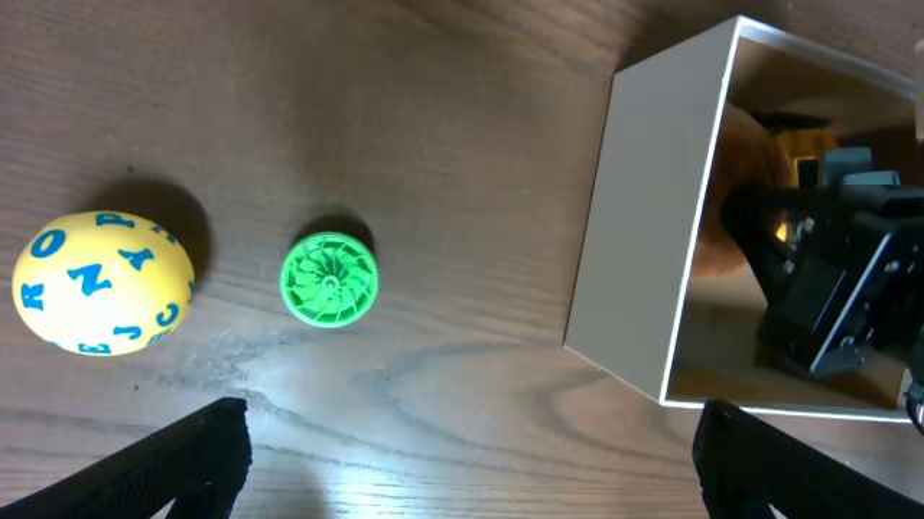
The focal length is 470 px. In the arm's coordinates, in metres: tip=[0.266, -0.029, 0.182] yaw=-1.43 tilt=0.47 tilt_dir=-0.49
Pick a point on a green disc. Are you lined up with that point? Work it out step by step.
Green disc: at (331, 277)
Where the gripper would land: (373, 298)
Gap right in the picture ≈ -0.023 m
Gap up in the picture ≈ 0.011 m
Picture right, in the arm's axes = (cos(yaw), sin(yaw)) = (cos(-1.43), sin(-1.43)) = (0.140, -0.990)
Picture up, in the arm's axes = (-sin(yaw), cos(yaw)) = (0.990, 0.140)
Move = gap right × picture right + gap up × picture up = -0.023 × (0.140, -0.990) + 0.011 × (0.990, 0.140) = (0.008, 0.024) m
Target = tip + move = (0.266, -0.029) + (0.008, 0.024) = (0.274, -0.005) m
Length of the move = √(0.008² + 0.024²) = 0.025 m
Lined up (within 0.02 m)? 0.025 ≥ 0.02, so no
